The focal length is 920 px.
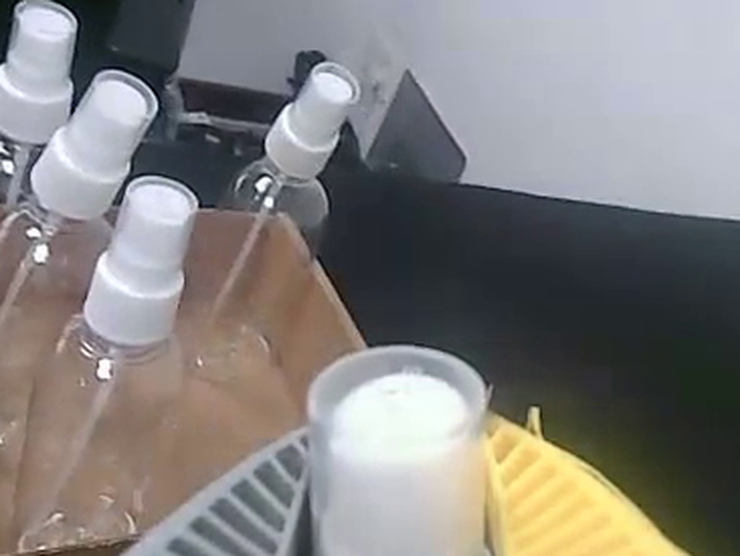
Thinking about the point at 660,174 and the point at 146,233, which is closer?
the point at 146,233

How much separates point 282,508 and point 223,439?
0.28 meters

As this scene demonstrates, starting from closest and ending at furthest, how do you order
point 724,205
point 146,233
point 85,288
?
point 146,233 → point 85,288 → point 724,205

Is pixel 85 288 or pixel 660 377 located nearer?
pixel 85 288

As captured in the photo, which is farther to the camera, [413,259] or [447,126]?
[447,126]

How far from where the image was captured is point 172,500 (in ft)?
1.14

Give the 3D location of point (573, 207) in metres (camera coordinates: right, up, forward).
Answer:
(0.144, 0.050, 0.642)

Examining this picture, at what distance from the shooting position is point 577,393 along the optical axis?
0.47 m

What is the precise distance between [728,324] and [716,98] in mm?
420

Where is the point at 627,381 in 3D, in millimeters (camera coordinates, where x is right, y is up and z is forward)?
(142, -57, 498)

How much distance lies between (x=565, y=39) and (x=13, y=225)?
96.8cm

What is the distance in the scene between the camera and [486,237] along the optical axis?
1.871 feet

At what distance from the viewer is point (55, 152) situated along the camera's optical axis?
275 mm

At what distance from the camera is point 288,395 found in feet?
1.34

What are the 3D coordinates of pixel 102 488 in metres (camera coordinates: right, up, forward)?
(-0.087, -0.069, 0.312)

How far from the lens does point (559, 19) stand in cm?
116.4

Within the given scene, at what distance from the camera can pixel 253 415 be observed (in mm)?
395

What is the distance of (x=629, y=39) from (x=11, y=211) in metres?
0.87

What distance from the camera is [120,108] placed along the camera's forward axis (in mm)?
265

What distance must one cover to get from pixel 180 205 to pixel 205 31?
212.8 centimetres

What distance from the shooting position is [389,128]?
165.2 centimetres

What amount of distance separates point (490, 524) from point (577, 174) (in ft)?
3.55

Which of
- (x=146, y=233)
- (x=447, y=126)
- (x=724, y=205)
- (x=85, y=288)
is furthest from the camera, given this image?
(x=447, y=126)
